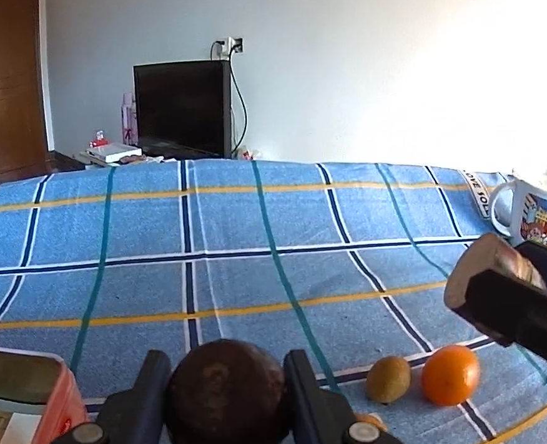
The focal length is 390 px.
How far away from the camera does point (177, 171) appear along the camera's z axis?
0.391 metres

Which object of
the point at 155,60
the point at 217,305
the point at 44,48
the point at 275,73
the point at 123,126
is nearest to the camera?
the point at 217,305

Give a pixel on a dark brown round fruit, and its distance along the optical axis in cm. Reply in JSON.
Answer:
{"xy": [228, 403], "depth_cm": 9.6}

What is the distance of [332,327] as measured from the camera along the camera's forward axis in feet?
0.849

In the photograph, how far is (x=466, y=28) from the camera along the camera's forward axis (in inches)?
38.61

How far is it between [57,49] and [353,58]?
331.3 cm

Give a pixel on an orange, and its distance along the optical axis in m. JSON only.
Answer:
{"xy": [451, 375], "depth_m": 0.186}

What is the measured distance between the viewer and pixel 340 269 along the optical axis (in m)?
0.335

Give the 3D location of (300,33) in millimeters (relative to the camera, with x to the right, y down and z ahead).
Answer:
(125, -751, 1392)

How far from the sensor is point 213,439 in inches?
3.51

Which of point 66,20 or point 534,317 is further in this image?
point 66,20

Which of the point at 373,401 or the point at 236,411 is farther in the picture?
the point at 373,401

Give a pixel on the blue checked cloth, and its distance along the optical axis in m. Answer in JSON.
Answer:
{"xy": [237, 244], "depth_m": 0.350}

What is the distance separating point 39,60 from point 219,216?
4.330 meters

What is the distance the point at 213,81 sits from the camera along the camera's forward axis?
1542 mm

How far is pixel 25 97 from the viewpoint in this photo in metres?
3.417

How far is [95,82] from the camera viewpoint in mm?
2719

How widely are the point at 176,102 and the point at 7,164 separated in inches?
116.97

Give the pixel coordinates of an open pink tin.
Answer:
[50,400]

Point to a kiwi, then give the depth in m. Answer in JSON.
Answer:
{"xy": [388, 379], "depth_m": 0.191}

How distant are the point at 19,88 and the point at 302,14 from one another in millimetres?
3518

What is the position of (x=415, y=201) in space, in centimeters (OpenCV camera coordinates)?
(16.8, -2.7, 43.1)
